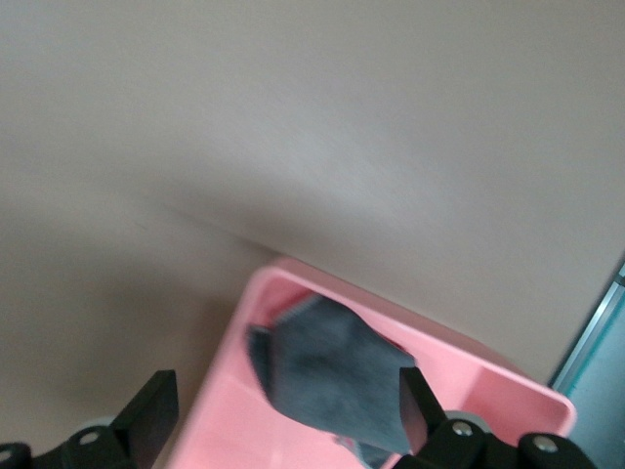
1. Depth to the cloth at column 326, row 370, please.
The picture puts the cloth at column 326, row 370 at a depth of 12.6 inches.
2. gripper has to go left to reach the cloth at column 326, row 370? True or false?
false
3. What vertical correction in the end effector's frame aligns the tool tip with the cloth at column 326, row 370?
The TCP, moving up or down in the end effector's frame to center on the cloth at column 326, row 370, needs to go 2.8 inches down.
